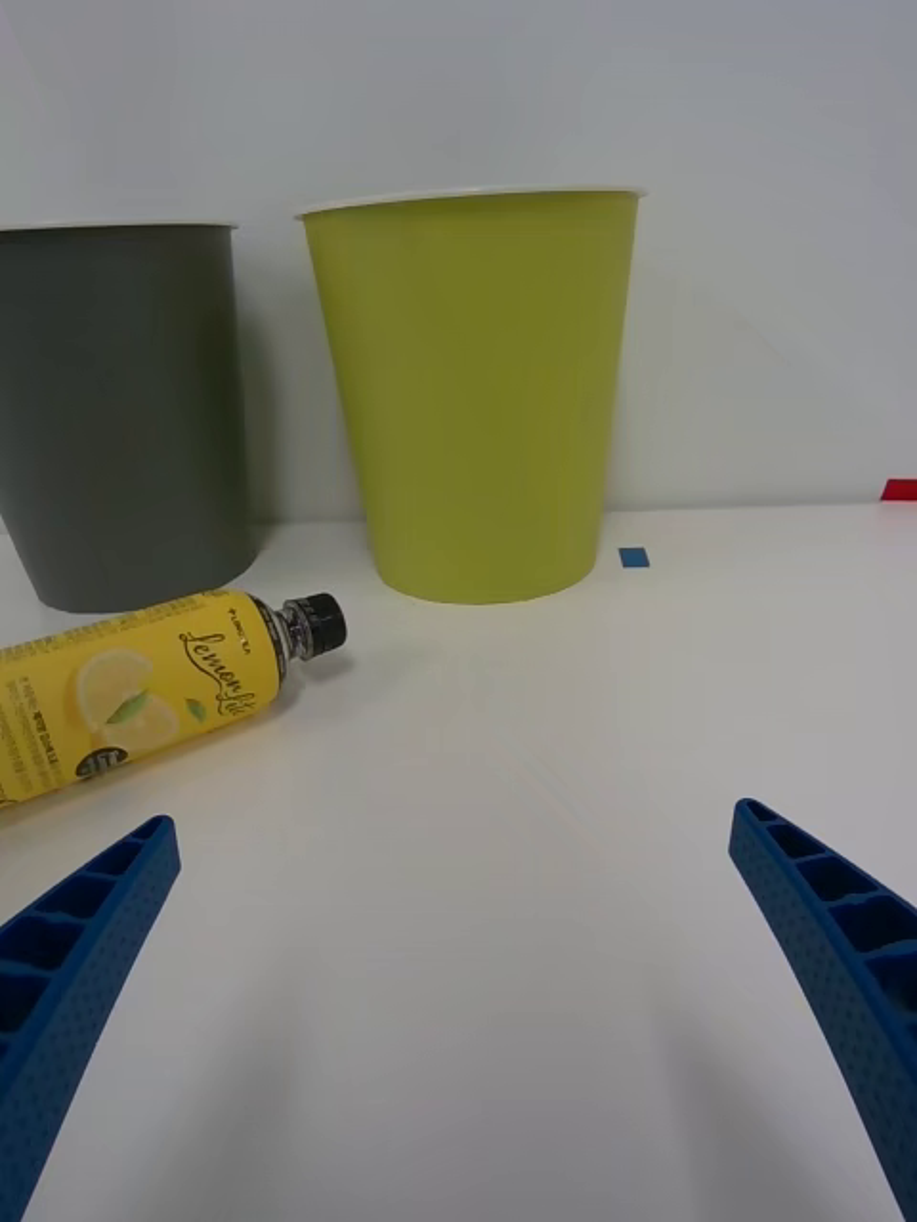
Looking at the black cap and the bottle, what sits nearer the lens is the bottle.
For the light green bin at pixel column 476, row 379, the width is 0.166 m.
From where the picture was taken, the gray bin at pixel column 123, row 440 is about 0.456 m away.
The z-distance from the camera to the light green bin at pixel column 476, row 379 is 0.409 m.
